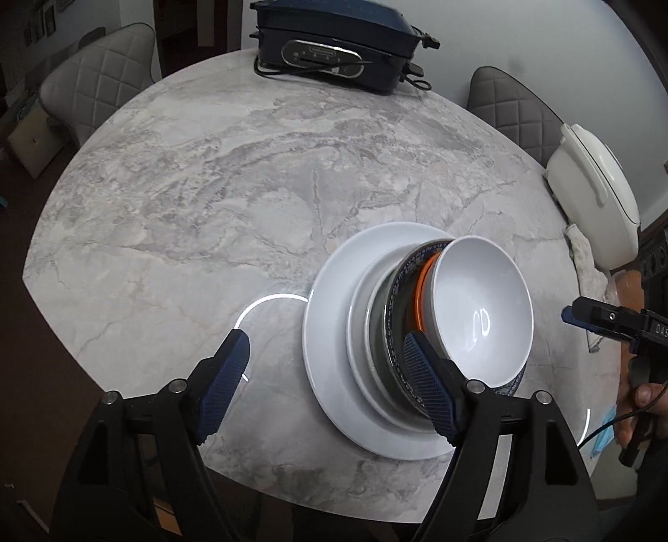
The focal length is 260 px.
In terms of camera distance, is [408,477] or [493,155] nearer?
[408,477]

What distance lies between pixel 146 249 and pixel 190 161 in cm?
12.7

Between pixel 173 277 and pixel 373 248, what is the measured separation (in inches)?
7.44

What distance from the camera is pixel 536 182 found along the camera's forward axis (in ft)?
1.433

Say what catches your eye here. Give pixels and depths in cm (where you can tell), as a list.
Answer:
- large white plate [330, 317]: 20.3 cm
- orange bowl [420, 287]: 15.7 cm
- white bowl [484, 313]: 18.8 cm
- dark blue electric grill [334, 42]
- marble table [208, 187]: 25.9 cm
- white rice cooker [593, 200]

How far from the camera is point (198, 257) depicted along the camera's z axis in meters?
0.225

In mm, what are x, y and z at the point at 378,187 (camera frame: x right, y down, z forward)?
(62, -98, 301)

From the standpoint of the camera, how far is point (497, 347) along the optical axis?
0.170m

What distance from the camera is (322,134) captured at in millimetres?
328

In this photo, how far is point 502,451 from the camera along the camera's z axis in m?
0.186

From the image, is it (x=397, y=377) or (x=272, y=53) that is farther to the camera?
(x=272, y=53)

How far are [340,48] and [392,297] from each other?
17.32 inches

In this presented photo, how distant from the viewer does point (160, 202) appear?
24.1 centimetres

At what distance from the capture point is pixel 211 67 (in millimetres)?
393

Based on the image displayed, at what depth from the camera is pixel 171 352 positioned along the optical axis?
185 mm

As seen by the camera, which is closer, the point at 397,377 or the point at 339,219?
the point at 397,377

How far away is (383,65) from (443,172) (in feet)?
0.767

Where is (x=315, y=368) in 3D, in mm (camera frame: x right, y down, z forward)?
(-9, 75, 182)
